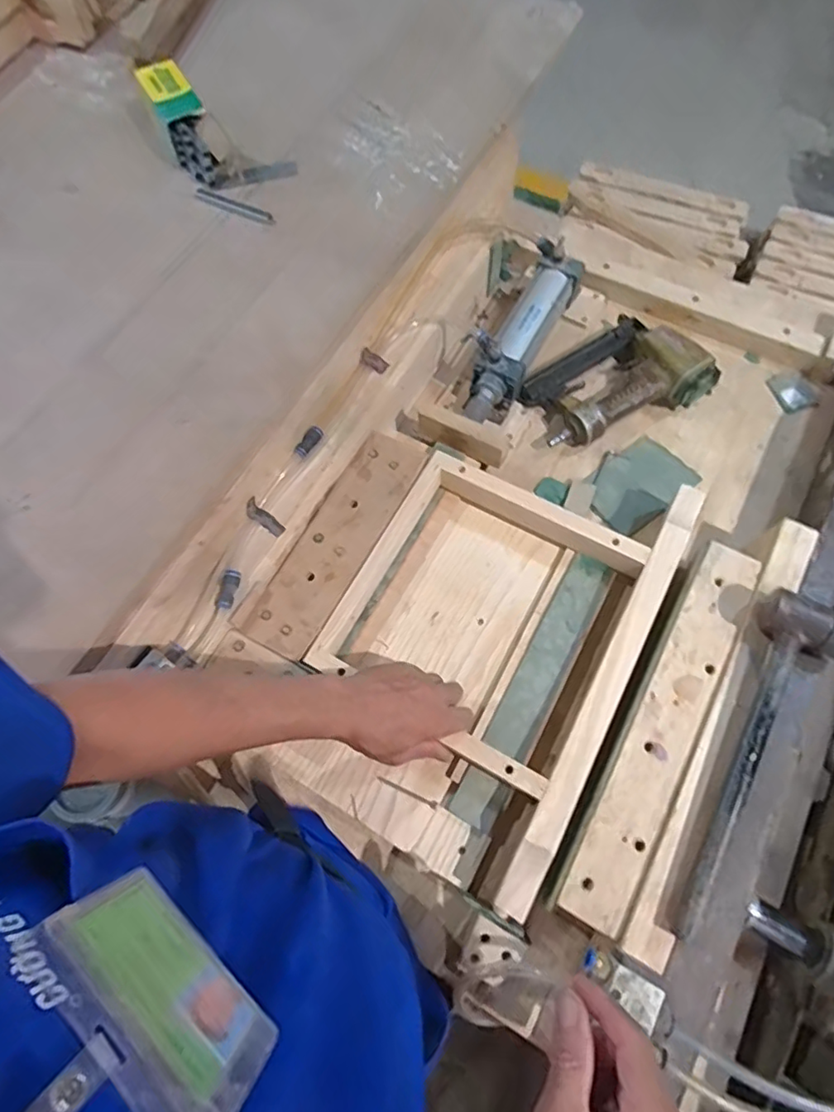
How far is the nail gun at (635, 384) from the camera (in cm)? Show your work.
Opposite edges: (549, 446), (703, 347)
True size ≈ 24.0 cm
Size in pixels = √((703 - 549)² + (446 - 347)²) = 183 px
Focal length ≈ 560 px
Distance from the camera = focal length · true size / size in pixels = 560 · 24.0 / 183 = 73.4 cm
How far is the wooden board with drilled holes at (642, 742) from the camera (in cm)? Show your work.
Opposite edges: (735, 551), (581, 923)
True size ≈ 38.9 cm
Size in pixels = √((735 - 581)² + (923 - 551)²) = 403 px
Distance from the camera = focal length · true size / size in pixels = 560 · 38.9 / 403 = 54.1 cm
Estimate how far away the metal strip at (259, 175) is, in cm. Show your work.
Opposite edges: (210, 181), (298, 168)
True size ≈ 11.4 cm
Size in pixels = √((298 - 210)² + (181 - 168)²) = 89 px
Distance from the camera = focal length · true size / size in pixels = 560 · 11.4 / 89 = 71.7 cm
